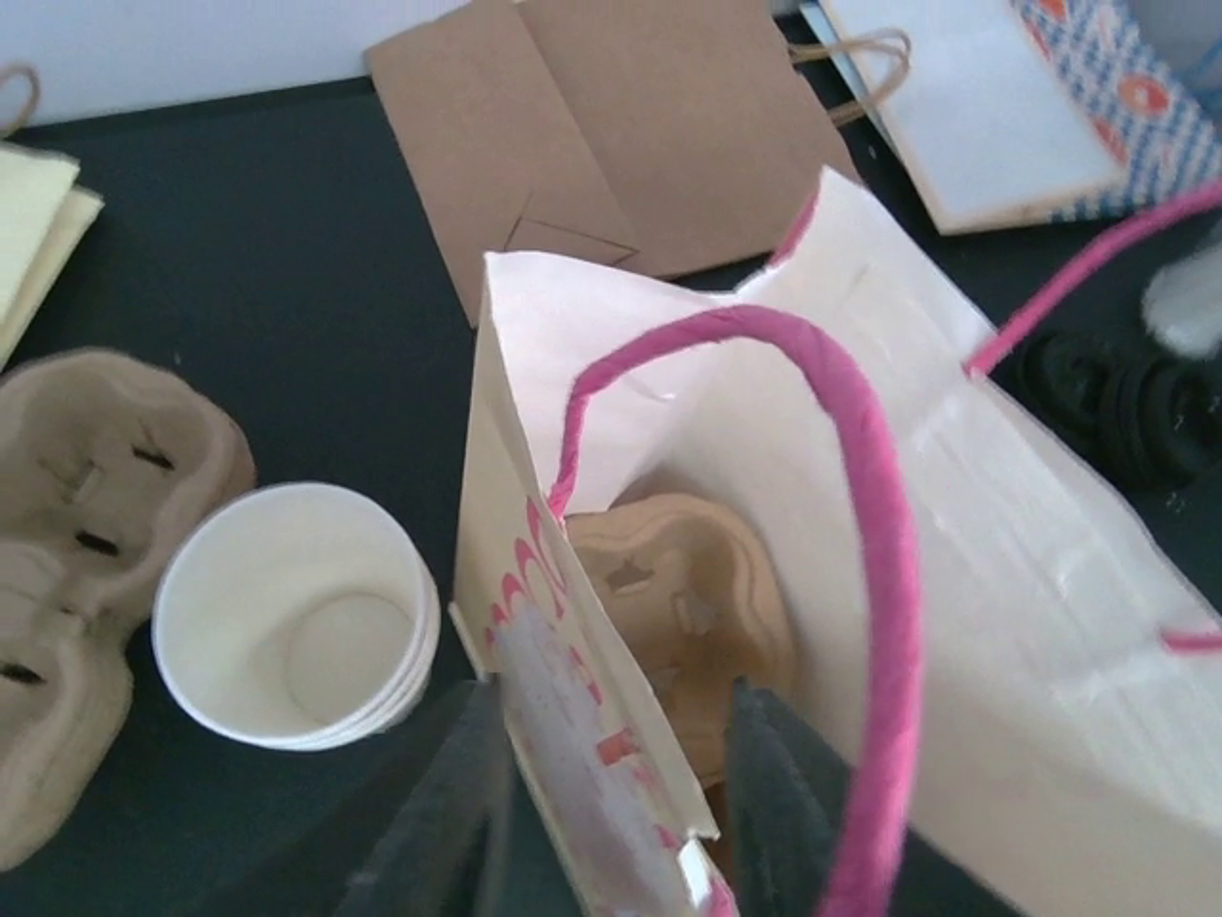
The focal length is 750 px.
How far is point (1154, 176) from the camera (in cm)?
58.5
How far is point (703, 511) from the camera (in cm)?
30.5
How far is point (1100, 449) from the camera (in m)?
0.471
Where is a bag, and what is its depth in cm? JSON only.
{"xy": [1072, 736], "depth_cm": 19.6}
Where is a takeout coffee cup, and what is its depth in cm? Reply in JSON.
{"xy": [294, 610], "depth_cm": 34.1}
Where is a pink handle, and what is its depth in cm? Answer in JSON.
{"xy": [875, 816], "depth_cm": 5.8}
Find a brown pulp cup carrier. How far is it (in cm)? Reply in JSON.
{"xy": [121, 457], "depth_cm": 35.9}
